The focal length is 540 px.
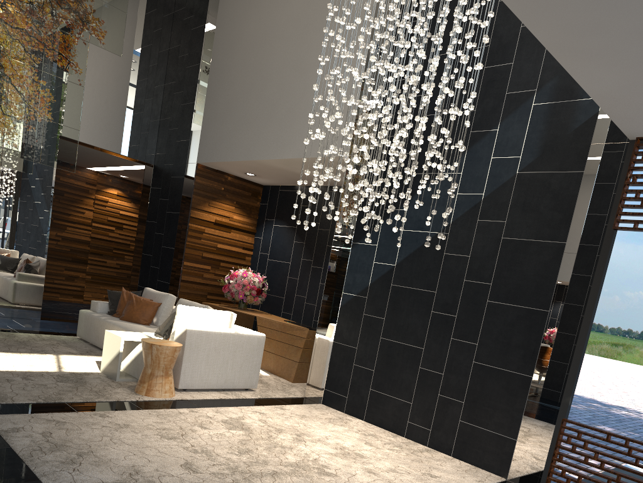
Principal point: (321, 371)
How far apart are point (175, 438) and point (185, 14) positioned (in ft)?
25.1

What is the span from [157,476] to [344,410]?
9.76 ft

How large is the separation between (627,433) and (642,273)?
1.18m

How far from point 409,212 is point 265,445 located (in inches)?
110

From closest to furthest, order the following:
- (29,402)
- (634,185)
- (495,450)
1. (634,185)
2. (29,402)
3. (495,450)

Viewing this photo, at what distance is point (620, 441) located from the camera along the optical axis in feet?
13.3

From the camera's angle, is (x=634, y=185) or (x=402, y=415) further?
(x=402, y=415)

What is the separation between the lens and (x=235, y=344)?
5.90m

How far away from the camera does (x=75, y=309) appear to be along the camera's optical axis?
34.6 feet

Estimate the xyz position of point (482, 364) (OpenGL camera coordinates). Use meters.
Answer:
(1.45, 0.07, -4.87)

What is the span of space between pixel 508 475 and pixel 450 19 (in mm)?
4299

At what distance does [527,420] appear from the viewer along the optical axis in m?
4.56

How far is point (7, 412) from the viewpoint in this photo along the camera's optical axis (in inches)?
158

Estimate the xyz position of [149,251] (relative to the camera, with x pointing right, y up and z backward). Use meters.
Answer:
(-2.94, 2.04, -9.24)

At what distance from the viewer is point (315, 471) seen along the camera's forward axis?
13.0 ft

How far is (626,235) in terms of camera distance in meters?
4.05

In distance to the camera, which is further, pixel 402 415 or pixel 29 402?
pixel 402 415

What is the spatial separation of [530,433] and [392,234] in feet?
7.95

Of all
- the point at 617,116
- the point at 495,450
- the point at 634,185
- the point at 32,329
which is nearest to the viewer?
the point at 617,116

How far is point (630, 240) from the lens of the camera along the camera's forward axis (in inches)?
159

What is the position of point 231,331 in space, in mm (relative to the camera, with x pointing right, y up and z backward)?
(-973, 432, -5845)

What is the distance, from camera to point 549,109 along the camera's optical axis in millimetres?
4488

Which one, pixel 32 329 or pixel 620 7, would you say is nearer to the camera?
pixel 620 7
